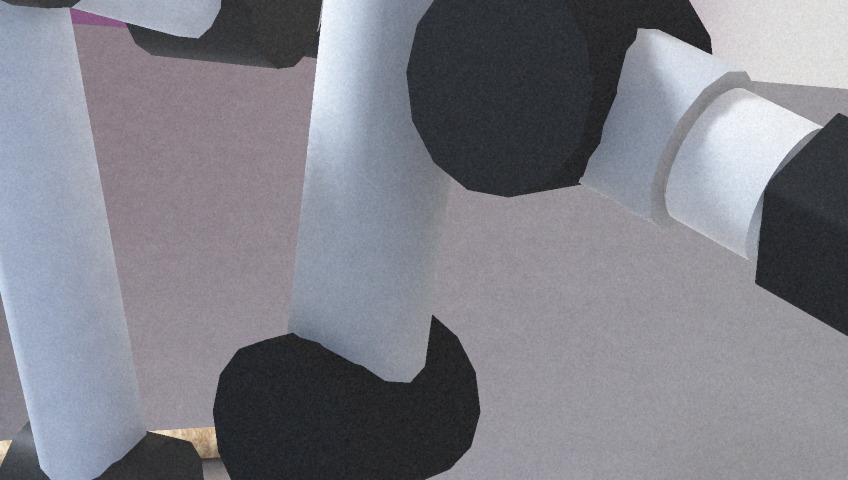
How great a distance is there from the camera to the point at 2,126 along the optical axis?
614 millimetres

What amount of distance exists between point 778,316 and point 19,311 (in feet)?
3.934

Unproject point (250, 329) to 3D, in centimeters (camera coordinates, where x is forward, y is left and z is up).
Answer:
(148.9, 18.8, -9.7)

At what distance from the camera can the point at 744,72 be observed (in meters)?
0.524

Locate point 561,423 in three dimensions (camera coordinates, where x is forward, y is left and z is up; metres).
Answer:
(1.254, -0.125, -0.167)

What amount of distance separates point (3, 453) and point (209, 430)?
16.0 cm

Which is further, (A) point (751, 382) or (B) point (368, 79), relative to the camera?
(A) point (751, 382)

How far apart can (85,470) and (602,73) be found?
0.354 meters

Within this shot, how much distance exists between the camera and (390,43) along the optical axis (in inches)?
23.18

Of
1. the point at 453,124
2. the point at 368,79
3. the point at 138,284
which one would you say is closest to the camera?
the point at 453,124

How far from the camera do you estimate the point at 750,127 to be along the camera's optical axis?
49.8 centimetres

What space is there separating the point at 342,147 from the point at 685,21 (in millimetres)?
157

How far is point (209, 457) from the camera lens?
3.649 ft

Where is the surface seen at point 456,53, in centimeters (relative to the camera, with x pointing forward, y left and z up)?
(54.0, -1.3, 7.3)

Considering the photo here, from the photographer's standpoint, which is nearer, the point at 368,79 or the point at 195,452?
the point at 368,79

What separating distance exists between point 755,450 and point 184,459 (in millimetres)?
642

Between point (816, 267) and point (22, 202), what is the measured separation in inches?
13.98

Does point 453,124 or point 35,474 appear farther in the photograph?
point 35,474

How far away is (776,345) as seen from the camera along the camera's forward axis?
1553mm

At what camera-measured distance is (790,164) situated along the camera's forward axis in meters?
0.484

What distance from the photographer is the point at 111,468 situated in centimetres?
70.2

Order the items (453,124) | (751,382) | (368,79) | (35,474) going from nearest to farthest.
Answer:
(453,124), (368,79), (35,474), (751,382)

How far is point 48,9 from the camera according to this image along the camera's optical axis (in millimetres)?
604
